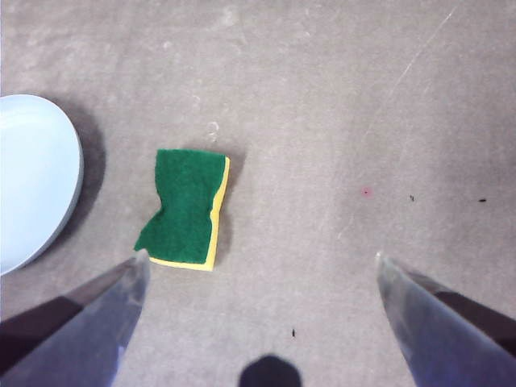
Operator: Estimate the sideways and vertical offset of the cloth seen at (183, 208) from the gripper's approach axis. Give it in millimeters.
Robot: left by 70 millimeters and down by 55 millimeters
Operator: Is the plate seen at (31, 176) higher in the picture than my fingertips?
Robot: yes
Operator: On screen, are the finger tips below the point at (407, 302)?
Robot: no
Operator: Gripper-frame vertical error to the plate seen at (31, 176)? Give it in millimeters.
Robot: down by 52 millimeters
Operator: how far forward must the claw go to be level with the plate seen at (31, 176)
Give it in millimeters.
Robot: roughly 251 millimeters
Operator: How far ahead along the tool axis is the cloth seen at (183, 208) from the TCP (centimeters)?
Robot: roughly 17.4 centimeters
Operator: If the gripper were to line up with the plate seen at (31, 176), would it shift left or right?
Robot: left
